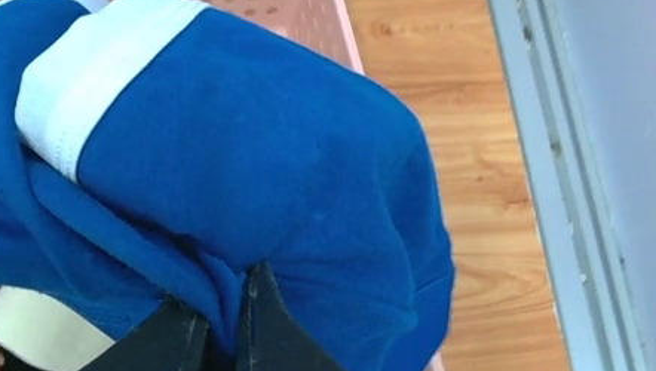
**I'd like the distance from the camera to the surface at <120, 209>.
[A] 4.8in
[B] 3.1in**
A

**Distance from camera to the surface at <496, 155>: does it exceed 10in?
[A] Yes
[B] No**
A

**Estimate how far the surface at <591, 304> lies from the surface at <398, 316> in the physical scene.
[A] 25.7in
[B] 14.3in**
B

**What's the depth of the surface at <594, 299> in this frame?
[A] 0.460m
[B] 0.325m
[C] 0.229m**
A

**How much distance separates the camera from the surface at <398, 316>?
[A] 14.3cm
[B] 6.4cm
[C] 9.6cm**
A

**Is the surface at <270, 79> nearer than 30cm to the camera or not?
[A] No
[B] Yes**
B

